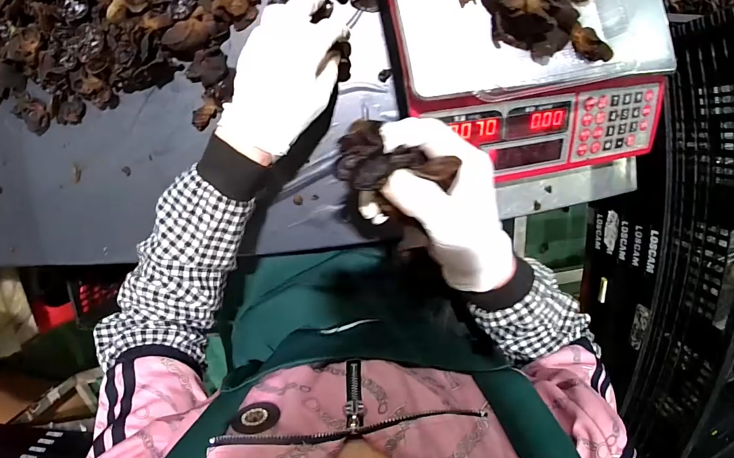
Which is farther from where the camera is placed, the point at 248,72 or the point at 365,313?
the point at 365,313

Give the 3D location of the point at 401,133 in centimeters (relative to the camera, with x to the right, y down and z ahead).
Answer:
(2.2, -5.8, 25.2)

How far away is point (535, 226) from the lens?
1.308 metres

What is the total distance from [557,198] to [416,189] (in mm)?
266

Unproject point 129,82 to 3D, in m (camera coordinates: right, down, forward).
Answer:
(-0.249, -0.153, 0.367)

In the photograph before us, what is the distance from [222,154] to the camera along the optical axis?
31.6cm

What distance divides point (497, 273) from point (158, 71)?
38.8cm

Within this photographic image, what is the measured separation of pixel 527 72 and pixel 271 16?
22.4 centimetres

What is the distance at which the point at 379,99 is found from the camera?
410mm

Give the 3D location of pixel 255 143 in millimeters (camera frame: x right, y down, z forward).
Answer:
(-88, -67, 317)

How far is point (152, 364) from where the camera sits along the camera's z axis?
29.4 cm

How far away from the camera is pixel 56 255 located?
43.2 cm

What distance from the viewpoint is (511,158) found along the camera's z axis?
1.255 feet

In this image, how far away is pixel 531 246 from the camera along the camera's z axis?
1.327m

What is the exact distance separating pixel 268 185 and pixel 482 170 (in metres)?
0.236

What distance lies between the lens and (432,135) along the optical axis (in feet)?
0.846

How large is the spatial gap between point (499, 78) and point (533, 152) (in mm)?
100

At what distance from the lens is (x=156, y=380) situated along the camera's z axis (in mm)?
283

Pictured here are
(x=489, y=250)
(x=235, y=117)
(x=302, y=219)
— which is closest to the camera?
(x=489, y=250)

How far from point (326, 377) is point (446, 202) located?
0.146m

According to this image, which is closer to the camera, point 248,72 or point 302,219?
point 248,72

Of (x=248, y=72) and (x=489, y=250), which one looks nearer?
(x=489, y=250)

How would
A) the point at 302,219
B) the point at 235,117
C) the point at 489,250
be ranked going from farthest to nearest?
the point at 302,219 → the point at 235,117 → the point at 489,250
